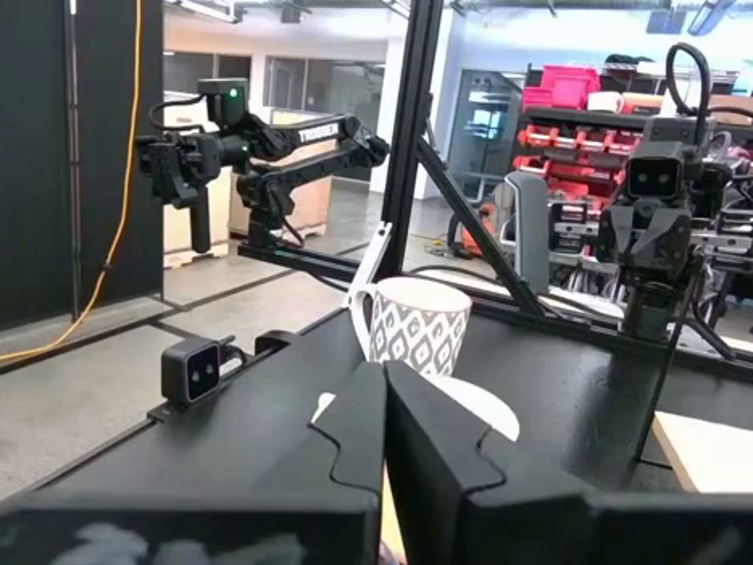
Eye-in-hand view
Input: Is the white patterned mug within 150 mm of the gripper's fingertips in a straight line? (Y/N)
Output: N.
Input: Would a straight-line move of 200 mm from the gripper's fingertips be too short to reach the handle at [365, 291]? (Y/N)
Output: Y.
